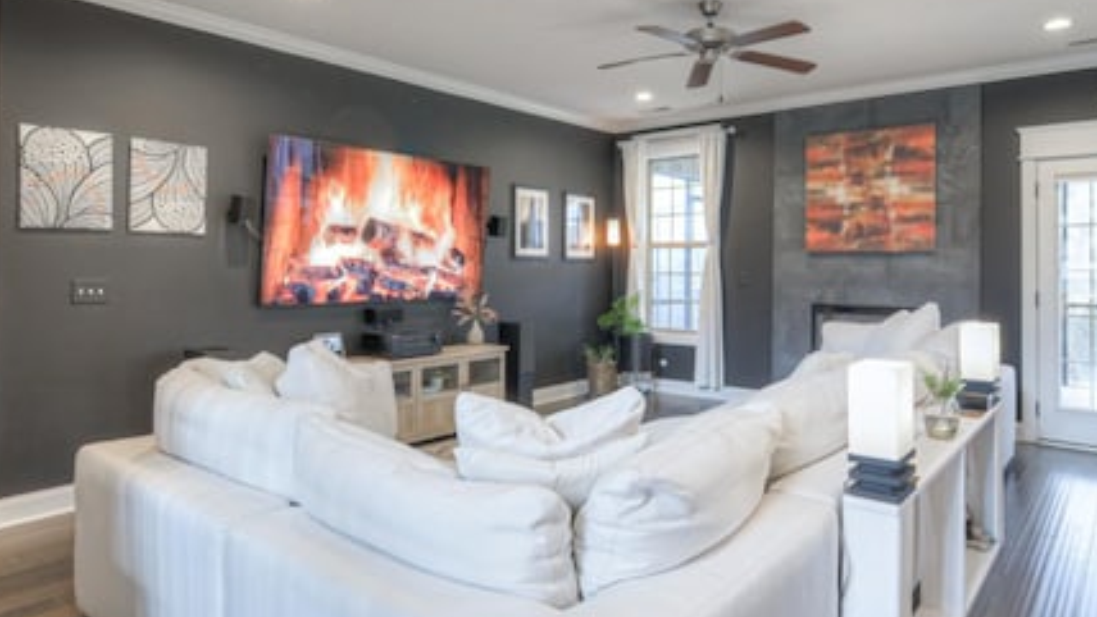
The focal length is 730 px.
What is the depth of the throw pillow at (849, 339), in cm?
459.4
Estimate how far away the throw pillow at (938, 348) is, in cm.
365.3
